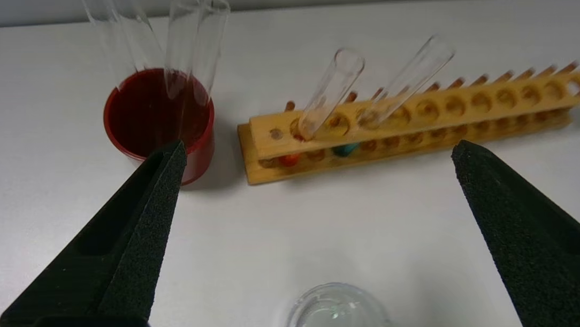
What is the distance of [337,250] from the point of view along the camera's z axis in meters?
0.344

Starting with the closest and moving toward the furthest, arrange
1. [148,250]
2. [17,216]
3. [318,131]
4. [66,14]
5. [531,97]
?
[148,250] < [318,131] < [17,216] < [531,97] < [66,14]

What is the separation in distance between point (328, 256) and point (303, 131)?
13.4cm

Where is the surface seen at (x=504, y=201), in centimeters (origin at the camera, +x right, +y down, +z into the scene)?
(5.9, 1.1, 9.4)

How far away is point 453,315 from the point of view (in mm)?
338

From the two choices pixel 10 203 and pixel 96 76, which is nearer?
pixel 10 203

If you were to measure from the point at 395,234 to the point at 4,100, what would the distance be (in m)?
0.420

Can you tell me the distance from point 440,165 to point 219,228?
0.255 meters

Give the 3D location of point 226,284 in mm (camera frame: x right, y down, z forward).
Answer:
(-58, 112, 318)

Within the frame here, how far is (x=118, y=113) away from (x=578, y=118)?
0.548 m

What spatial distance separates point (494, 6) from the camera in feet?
1.624

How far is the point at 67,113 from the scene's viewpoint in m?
0.350

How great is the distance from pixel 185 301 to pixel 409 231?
230 mm

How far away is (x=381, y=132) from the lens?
0.967ft

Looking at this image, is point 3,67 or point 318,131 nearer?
point 318,131

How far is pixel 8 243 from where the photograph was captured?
303 millimetres

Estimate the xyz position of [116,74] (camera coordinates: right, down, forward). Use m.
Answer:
(-0.188, -0.096, 0.373)

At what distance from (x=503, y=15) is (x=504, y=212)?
52.2cm

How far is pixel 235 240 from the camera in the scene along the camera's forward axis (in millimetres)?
333

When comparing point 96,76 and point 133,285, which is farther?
point 96,76

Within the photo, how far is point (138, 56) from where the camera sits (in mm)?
380

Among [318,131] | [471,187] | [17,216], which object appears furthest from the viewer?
[17,216]

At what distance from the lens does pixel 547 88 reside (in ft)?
1.140
